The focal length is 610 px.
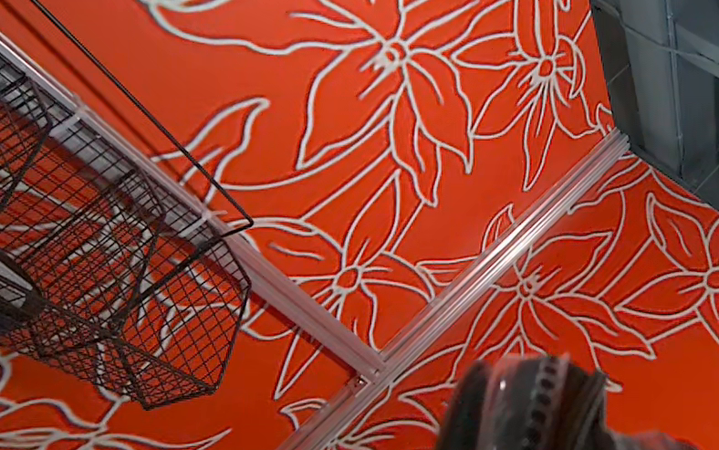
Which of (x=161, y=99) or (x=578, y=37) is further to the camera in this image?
(x=578, y=37)

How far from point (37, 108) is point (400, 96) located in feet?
1.119

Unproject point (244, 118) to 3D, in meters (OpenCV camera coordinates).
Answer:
(-0.103, -0.101, 0.693)

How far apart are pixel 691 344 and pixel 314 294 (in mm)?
523

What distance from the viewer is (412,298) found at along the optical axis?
97.5cm

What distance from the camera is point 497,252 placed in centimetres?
100.9

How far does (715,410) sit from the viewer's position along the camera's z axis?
725 mm

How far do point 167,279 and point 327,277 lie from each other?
20.5 cm

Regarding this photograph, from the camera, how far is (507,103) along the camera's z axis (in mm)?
857

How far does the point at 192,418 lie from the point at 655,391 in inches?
23.73

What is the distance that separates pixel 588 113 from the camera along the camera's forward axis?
3.139 feet

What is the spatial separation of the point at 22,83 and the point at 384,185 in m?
0.384

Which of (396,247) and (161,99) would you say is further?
(396,247)

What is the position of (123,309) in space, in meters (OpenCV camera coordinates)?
(-0.213, 0.077, 0.720)

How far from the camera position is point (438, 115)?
2.649ft

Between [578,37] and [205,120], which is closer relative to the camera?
[205,120]

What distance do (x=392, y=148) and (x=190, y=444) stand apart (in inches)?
17.55

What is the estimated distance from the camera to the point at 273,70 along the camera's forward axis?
67.9 centimetres

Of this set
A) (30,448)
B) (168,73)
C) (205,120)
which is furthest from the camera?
(30,448)

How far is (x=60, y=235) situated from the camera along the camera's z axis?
0.661m

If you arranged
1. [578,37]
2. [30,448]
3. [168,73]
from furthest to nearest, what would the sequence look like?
[578,37] → [30,448] → [168,73]

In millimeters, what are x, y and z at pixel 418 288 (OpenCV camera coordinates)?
(94, 91, 970)

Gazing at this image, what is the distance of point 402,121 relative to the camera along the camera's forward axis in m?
0.785
